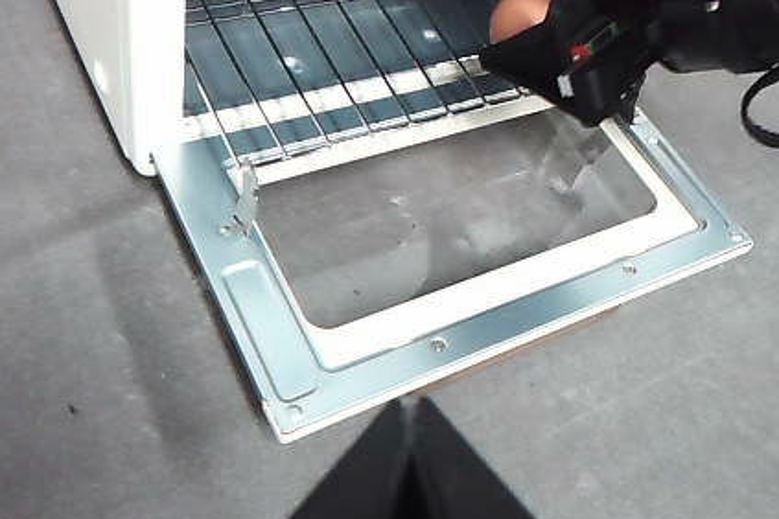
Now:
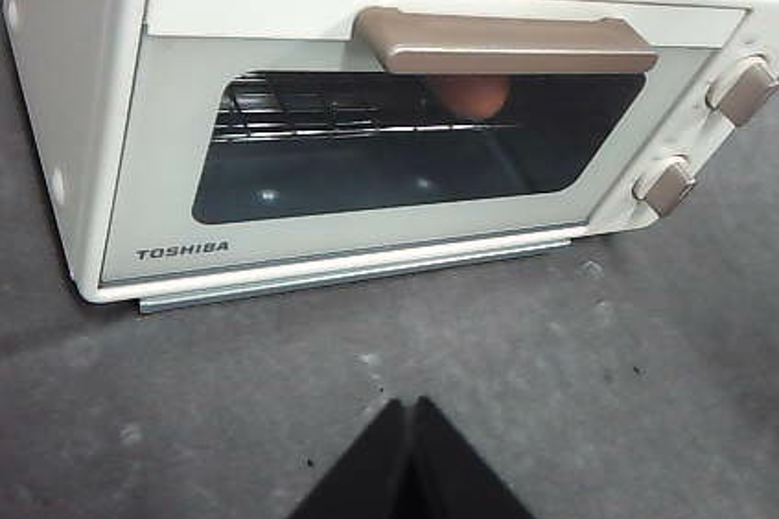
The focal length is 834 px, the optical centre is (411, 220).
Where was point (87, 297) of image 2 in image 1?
[143, 171]
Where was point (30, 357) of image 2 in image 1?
[104, 229]
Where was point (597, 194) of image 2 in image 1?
hidden
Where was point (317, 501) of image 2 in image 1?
on the gripper
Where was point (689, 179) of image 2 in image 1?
hidden
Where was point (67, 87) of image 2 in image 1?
out of view
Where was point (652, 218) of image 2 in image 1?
hidden
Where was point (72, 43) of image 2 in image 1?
out of view
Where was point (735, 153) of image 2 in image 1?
out of view
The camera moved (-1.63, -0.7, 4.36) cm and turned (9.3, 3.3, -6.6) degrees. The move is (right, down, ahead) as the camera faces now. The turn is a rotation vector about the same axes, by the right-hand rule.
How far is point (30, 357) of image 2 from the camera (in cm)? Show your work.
Same point in image 1: (104, 229)
Lens distortion: small
With the camera's turn undone = (104, 229) rotated by (-9.3, -3.3, 6.6) degrees = (37, 328)
Parallax in y = 328 - 357 = -29 px
Pixels from centre = 328 - 220 = 108 px
Depth = (focal length * move down - pixels from centre * move ahead) / parallax = (834 * (-0.7) - 108 * 4.36) / (-29) = (-583.8 - 470.88) / (-29) = -1054.68 / (-29) = 36.4 cm
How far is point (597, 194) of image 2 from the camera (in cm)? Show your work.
Same point in image 1: hidden, so can't triangulate
Estimated depth ~ 49.9 cm
